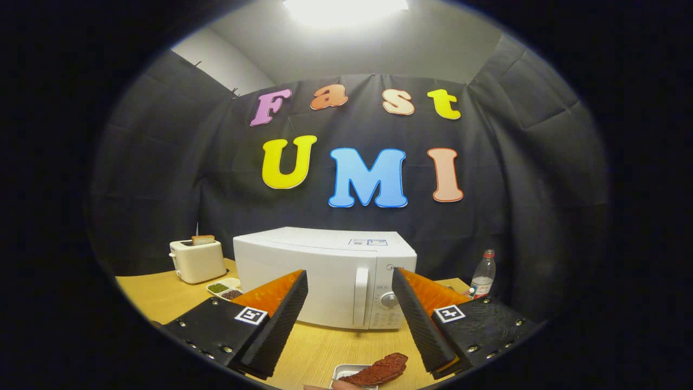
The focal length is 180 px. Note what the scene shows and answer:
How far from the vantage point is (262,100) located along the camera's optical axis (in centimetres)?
90.4

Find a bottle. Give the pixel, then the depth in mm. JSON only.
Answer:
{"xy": [484, 275], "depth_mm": 290}

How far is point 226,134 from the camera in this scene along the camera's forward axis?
86.3 cm

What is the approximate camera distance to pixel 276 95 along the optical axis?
2.956 ft

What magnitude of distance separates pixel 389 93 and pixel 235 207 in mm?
1113

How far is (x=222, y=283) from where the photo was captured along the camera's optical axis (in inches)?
16.63

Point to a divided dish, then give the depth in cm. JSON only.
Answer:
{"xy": [224, 288], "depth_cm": 39.1}

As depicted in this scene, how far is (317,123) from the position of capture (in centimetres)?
83.4

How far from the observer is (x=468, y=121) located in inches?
28.69

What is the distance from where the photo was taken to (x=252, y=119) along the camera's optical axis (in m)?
0.880

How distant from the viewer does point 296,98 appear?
88.4 cm

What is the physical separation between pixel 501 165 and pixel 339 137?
2.783 ft

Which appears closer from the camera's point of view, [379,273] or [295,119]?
[379,273]

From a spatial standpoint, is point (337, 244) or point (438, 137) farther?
point (438, 137)

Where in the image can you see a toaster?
(196, 261)

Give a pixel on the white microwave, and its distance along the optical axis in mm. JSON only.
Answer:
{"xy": [325, 276], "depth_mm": 288}

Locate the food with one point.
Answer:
[381,369]

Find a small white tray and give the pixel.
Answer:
[342, 372]

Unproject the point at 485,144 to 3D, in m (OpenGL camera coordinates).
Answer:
(0.692, 0.344, -0.687)

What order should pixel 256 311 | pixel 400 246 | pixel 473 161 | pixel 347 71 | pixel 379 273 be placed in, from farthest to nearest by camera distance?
pixel 347 71
pixel 473 161
pixel 400 246
pixel 379 273
pixel 256 311

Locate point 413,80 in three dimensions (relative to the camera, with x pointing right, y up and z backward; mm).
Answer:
(390, 895, -830)

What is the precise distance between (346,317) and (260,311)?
29.7 centimetres

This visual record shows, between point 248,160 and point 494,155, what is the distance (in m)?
1.312
